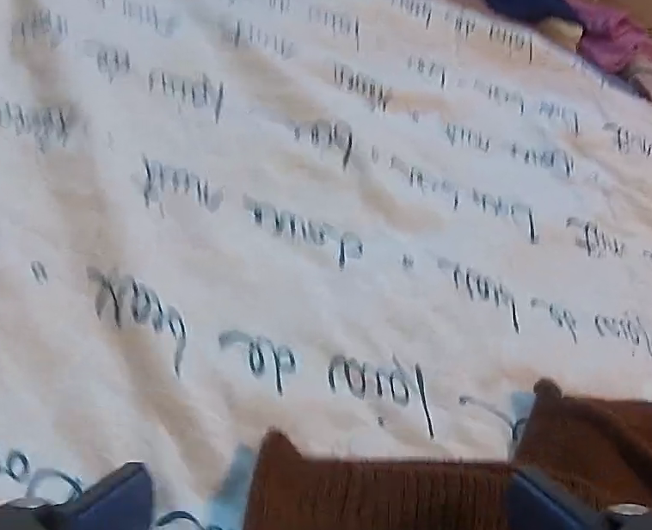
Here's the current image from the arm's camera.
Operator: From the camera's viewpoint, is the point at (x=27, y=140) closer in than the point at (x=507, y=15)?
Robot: Yes.
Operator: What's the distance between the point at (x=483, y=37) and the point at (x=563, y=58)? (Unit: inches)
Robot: The actual distance between the point at (x=483, y=37) and the point at (x=563, y=58) is close to 2.9 inches.
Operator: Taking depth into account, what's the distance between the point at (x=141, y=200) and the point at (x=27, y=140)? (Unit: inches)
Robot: A straight line from the point at (x=141, y=200) to the point at (x=27, y=140) would be 1.9 inches long.
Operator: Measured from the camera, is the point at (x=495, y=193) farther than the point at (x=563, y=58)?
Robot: No.
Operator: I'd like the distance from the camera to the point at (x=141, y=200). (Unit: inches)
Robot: Seen from the camera, the point at (x=141, y=200) lies at a depth of 8.4 inches.
